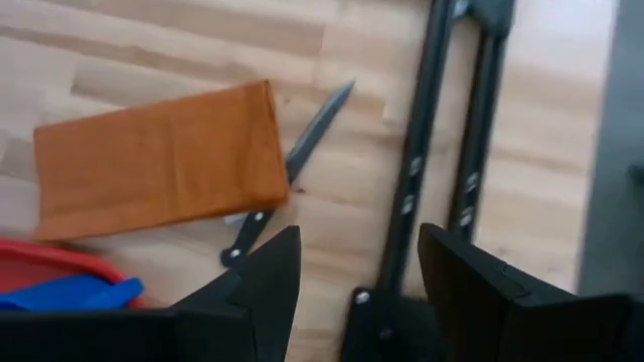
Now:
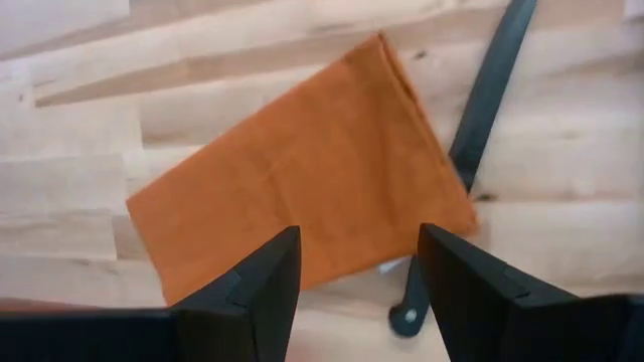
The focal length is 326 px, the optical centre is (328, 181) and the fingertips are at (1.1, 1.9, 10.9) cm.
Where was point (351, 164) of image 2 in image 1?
[227, 148]
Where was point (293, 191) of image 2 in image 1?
[183, 155]
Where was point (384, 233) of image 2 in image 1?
[234, 195]
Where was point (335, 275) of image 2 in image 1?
[194, 216]
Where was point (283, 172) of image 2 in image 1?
[180, 141]
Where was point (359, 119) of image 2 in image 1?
[240, 124]
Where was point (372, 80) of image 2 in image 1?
[253, 105]
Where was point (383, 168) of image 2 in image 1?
[245, 155]
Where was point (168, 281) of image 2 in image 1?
[48, 201]
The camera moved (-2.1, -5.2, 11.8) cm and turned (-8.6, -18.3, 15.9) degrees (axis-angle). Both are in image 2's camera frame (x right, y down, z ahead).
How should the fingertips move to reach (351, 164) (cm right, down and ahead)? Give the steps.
In image 1: (227, 148)
Lens distortion: small
With the camera's turn undone = (227, 148) rotated by (8.6, 18.3, -15.9) degrees = (320, 115)
Disparity in y = 115 - 164 = -49 px
Pixels from centre = 115 - 181 = -66 px
Depth = (focal length · move down - pixels from centre · move ahead) / disparity = (326 · (-5.2) - (-66) · 11.8) / (-49) = (-1695.2 - (-778.8)) / (-49) = -916.4 / (-49) = 18.7 cm
Right of the camera = (x - centre x) · depth / focal length = (351 - 328) · 18.7 / 326 = 1.3 cm
Down from the camera = (y - centre y) · depth / focal length = (164 - 181) · 18.7 / 326 = -1.0 cm
Offset = (right, down, depth) - fingertips = (1.3, -1.0, 18.7) - (1.1, 1.9, 10.9) = (0.2, -2.9, 7.8) cm
Between the fingers? no
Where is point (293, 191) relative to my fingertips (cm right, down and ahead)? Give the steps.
In image 1: (183, 155)
Lens distortion: small
With the camera's turn undone = (183, 155) rotated by (8.6, 18.3, -15.9) degrees = (285, 134)
Disparity in y = 134 - 191 = -57 px
Pixels from centre = 134 - 181 = -47 px
Depth = (focal length · move down - pixels from centre · move ahead) / disparity = (326 · (-5.2) - (-47) · 11.8) / (-57) = (-1695.2 - (-554.6)) / (-57) = -1140.6 / (-57) = 20.0 cm
Right of the camera = (x - centre x) · depth / focal length = (293 - 328) · 20.0 / 326 = -2.1 cm
Down from the camera = (y - centre y) · depth / focal length = (191 - 181) · 20.0 / 326 = 0.6 cm
Offset = (right, down, depth) - fingertips = (-2.1, 0.6, 20.0) - (1.1, 1.9, 10.9) = (-3.2, -1.3, 9.1) cm
Between the fingers? no
